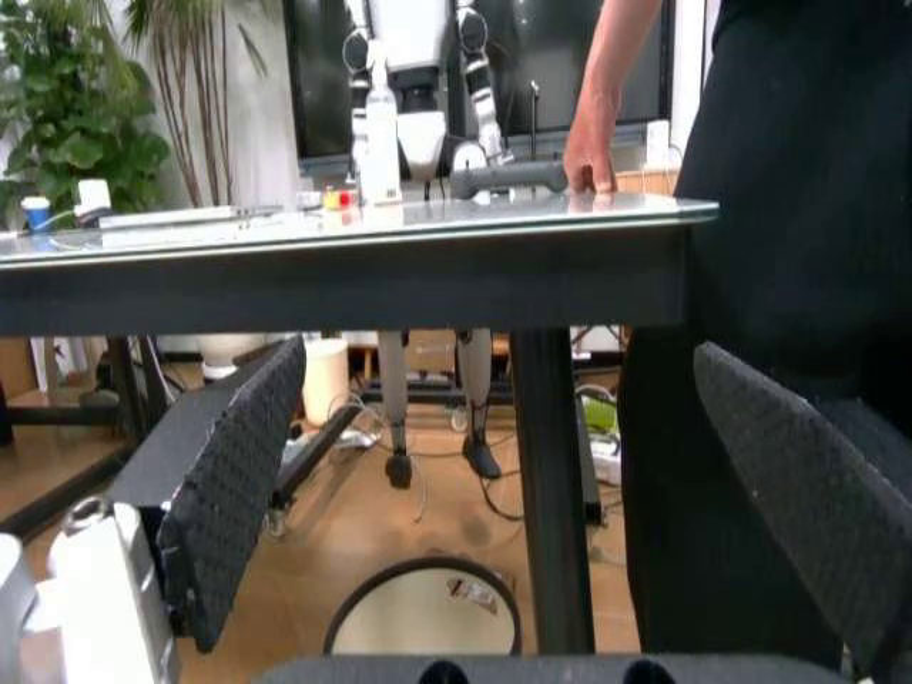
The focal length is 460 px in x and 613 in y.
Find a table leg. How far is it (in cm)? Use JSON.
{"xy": [539, 352], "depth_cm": 30.0}
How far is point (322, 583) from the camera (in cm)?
129.4
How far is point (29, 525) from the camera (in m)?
1.49
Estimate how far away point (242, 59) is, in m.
2.67
